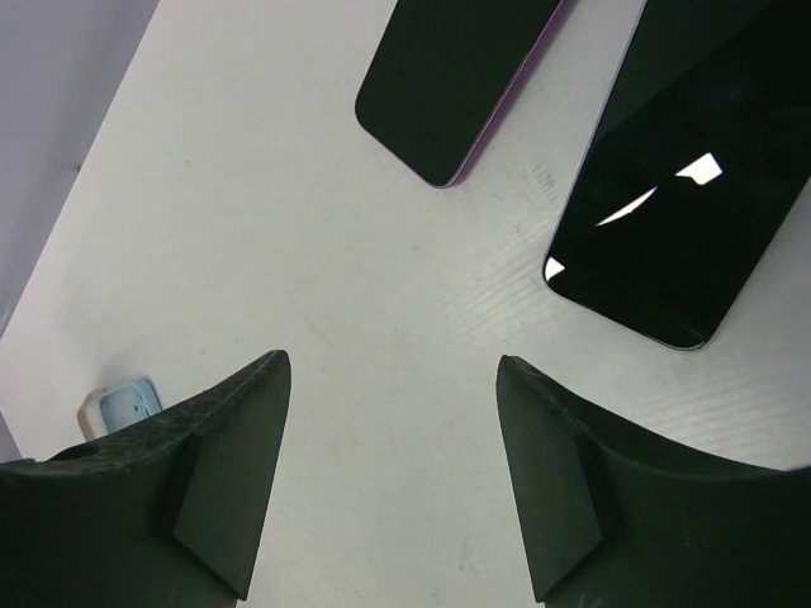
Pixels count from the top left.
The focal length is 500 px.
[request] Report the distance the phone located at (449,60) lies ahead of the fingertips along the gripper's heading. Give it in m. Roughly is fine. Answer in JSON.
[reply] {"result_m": 0.14}
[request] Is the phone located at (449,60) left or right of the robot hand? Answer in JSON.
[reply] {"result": "right"}
